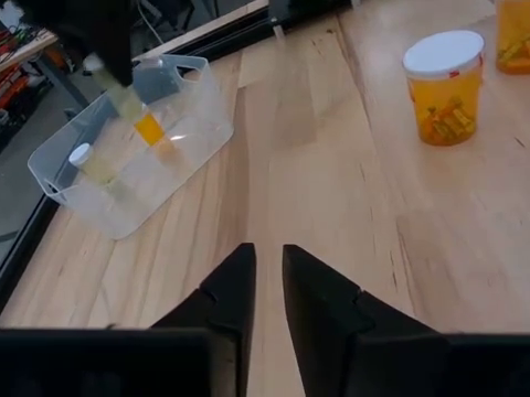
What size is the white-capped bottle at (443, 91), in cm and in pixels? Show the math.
Physical span: about 7.8 cm
Endpoints: (443, 32), (443, 146)
Span in pixels = 146 - 32 = 114 px
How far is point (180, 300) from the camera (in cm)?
27.8
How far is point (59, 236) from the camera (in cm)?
41.8
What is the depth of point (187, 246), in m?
0.314
